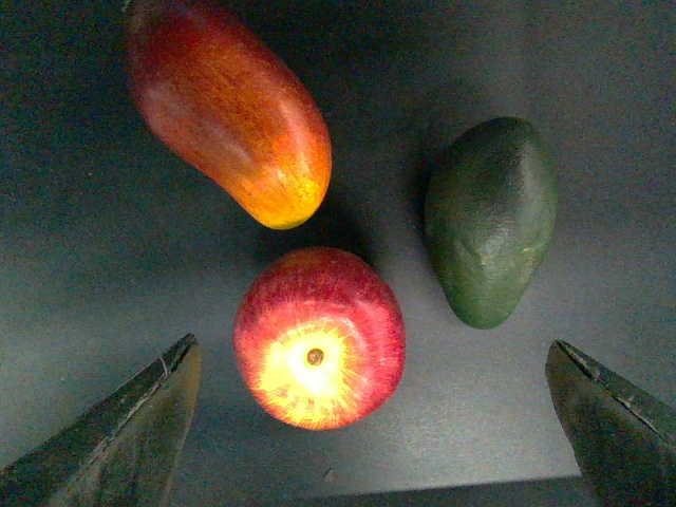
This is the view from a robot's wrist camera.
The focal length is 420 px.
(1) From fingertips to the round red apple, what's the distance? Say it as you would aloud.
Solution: Seven centimetres
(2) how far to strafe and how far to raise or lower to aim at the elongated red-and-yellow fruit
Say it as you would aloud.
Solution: Five centimetres to the left, four centimetres up
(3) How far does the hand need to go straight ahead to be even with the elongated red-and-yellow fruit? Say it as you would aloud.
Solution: Ten centimetres
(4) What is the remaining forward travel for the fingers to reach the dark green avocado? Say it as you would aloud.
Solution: Eight centimetres
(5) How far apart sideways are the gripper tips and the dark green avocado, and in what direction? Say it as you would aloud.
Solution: Five centimetres to the right
